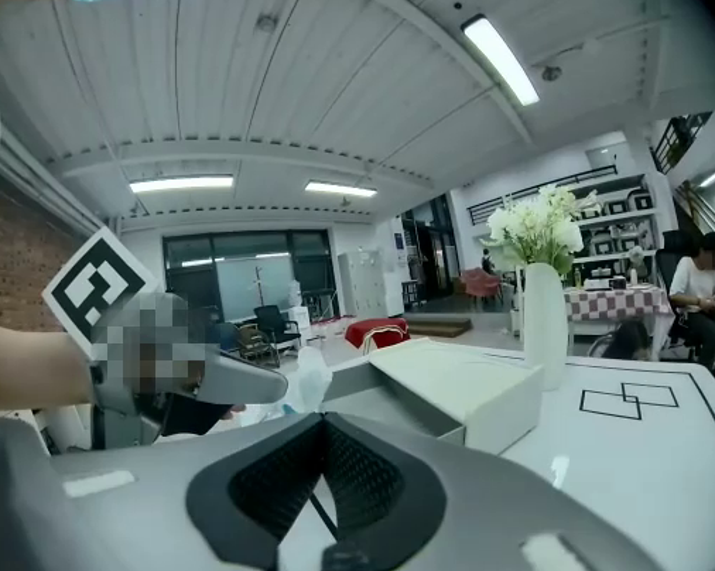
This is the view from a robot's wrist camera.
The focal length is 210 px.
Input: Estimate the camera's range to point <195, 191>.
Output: 2.44 m
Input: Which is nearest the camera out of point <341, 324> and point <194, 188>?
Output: point <194, 188>
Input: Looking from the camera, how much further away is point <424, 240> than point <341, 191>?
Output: 1.84 m
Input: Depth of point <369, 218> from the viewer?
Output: 4.66 m
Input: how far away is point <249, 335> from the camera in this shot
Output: 2.85 m
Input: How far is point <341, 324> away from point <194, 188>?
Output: 3.21 m
